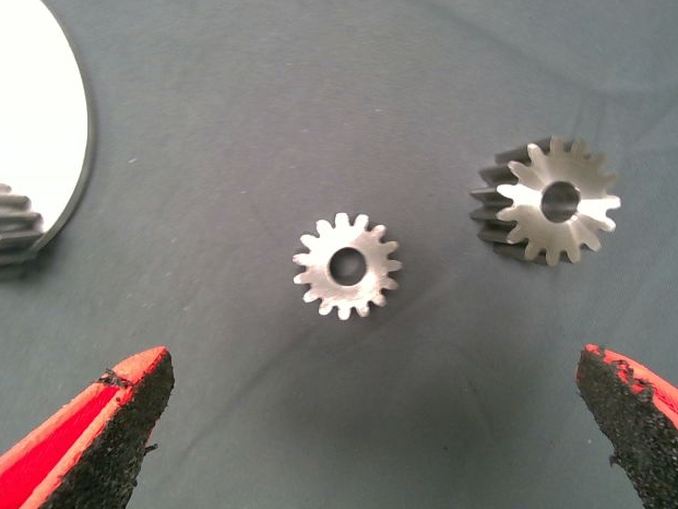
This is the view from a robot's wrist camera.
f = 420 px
**What margin of depth does the spot at [320, 180] have over the spot at [111, 425]?
A: 7.0 inches
B: 4.5 inches**
B

